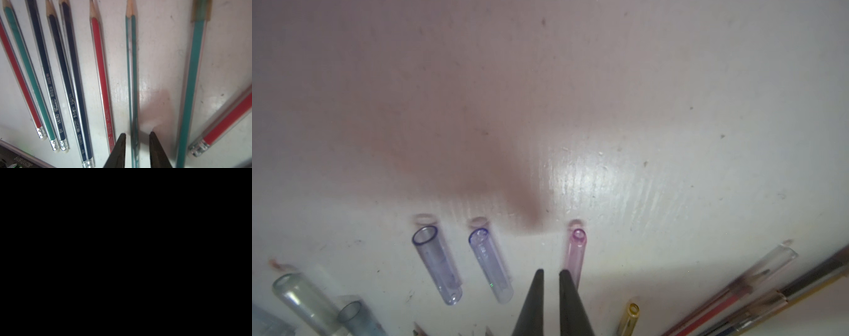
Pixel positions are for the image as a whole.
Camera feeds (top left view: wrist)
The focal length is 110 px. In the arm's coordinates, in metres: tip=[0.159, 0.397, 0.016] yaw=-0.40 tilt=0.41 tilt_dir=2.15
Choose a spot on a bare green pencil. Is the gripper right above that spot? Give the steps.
Bare green pencil: pixel (133, 63)
Where the gripper would land: (140, 135)
Offset right in the image ≈ -0.006 m
Offset up in the image ≈ 0.061 m
Image right, in the arm's axes = (cos(yaw), sin(yaw)) = (cos(-0.40), sin(-0.40)) = (0.921, -0.389)
Image up, in the arm's axes = (-sin(yaw), cos(yaw)) = (0.389, 0.921)
Move = offset right × image right + offset up × image up = -0.006 × (0.921, -0.389) + 0.061 × (0.389, 0.921) = (0.018, 0.059) m
Target = tip + move = (0.159, 0.397) + (0.018, 0.059) = (0.177, 0.456) m
Distance to move = √(0.018² + 0.059²) = 0.062 m
Lined up (within 0.02 m)? 0.062 ≥ 0.02, so no
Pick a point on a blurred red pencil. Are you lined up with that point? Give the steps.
Blurred red pencil: pixel (250, 100)
Where the gripper would land: (140, 135)
Offset right in the image ≈ 0.070 m
Offset up in the image ≈ 0.044 m
Image right, in the arm's axes = (cos(yaw), sin(yaw)) = (cos(-0.40), sin(-0.40)) = (0.921, -0.389)
Image up, in the arm's axes = (-sin(yaw), cos(yaw)) = (0.389, 0.921)
Move = offset right × image right + offset up × image up = 0.070 × (0.921, -0.389) + 0.044 × (0.389, 0.921) = (0.082, 0.013) m
Target = tip + move = (0.159, 0.397) + (0.082, 0.013) = (0.241, 0.410) m
Distance to move = √(0.082² + 0.013²) = 0.083 m
Lined up (within 0.02 m)? 0.083 ≥ 0.02, so no
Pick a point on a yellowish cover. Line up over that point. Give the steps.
Yellowish cover: pixel (202, 5)
Where the gripper would land: (140, 135)
Offset right in the image ≈ 0.037 m
Offset up in the image ≈ 0.095 m
Image right, in the arm's axes = (cos(yaw), sin(yaw)) = (cos(-0.40), sin(-0.40)) = (0.921, -0.389)
Image up, in the arm's axes = (-sin(yaw), cos(yaw)) = (0.389, 0.921)
Move = offset right × image right + offset up × image up = 0.037 × (0.921, -0.389) + 0.095 × (0.389, 0.921) = (0.071, 0.073) m
Target = tip + move = (0.159, 0.397) + (0.071, 0.073) = (0.230, 0.470) m
Distance to move = √(0.071² + 0.073²) = 0.102 m
Lined up before moving (within 0.02 m)? 0.102 ≥ 0.02, so no
